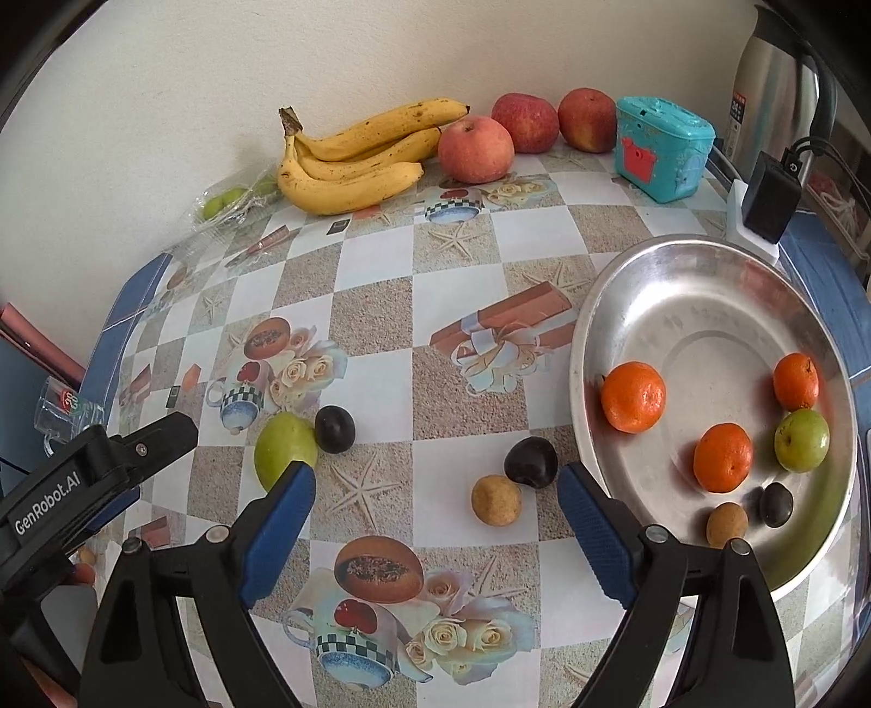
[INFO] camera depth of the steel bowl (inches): 7.0
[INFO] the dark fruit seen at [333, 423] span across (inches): 0.9
